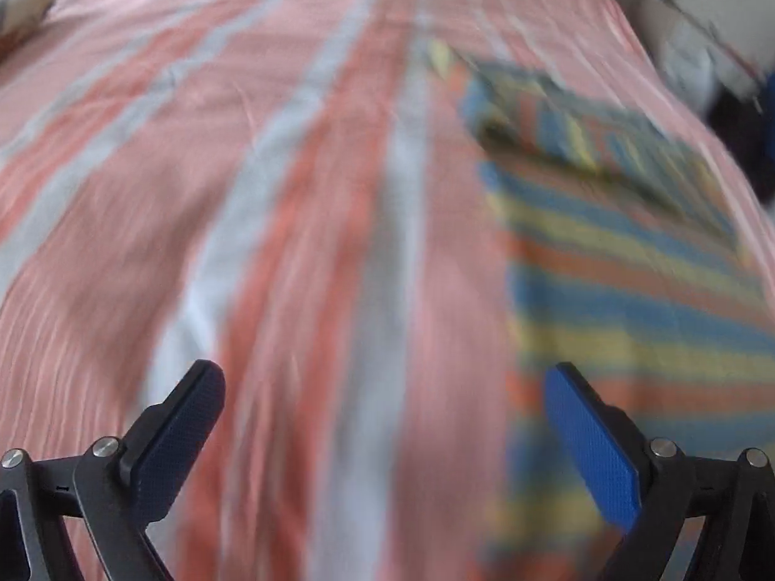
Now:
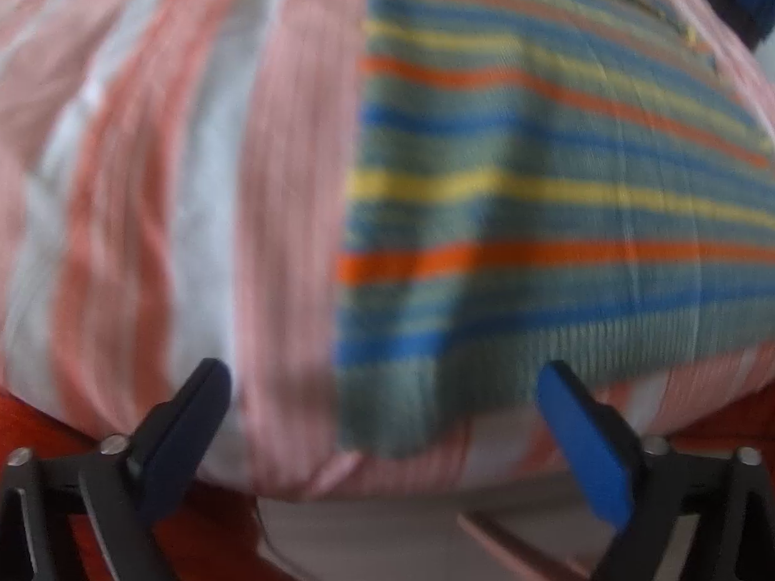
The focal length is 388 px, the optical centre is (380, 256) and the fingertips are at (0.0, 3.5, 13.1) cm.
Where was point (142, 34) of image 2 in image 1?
[258, 249]
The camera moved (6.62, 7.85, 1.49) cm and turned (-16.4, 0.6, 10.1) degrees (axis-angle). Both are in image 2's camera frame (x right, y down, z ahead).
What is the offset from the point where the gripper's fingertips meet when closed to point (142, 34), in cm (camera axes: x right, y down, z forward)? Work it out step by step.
Same point in image 1: (258, 249)
Lens distortion: too large to triangulate
Depth: about 15.5 cm
Right of the camera: about -12.9 cm
Down from the camera: about -12.1 cm
Offset = (right, down, depth) - fingertips = (-12.9, -12.1, 15.5) - (0.0, 3.5, 13.1) = (-12.9, -15.6, 2.4) cm
Between the fingers? no
